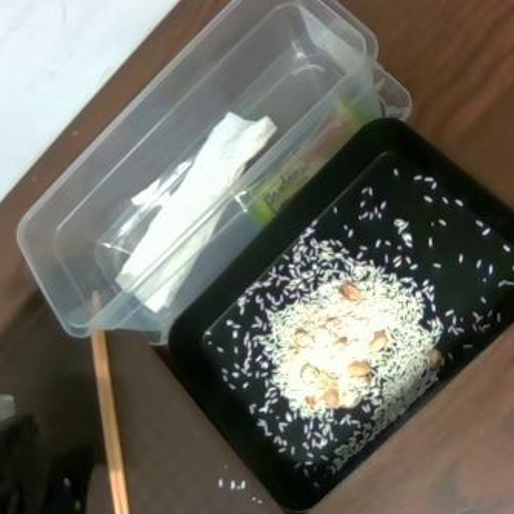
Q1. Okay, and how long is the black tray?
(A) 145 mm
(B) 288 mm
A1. B

